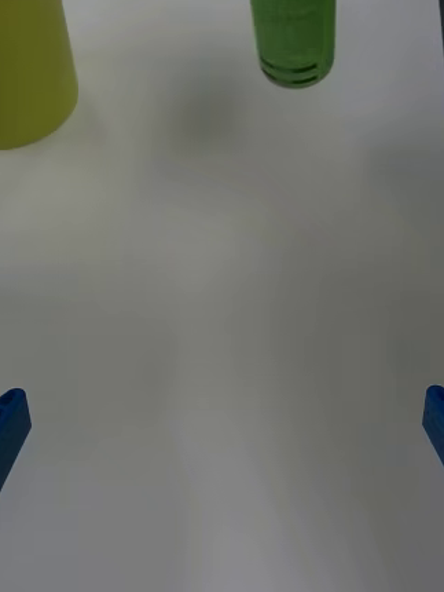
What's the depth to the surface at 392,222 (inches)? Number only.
20.6
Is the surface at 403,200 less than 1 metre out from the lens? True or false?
True
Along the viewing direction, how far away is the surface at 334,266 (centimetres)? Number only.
50.9
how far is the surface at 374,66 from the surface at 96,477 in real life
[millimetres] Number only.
527
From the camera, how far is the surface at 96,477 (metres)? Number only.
0.448
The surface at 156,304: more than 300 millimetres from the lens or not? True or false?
True
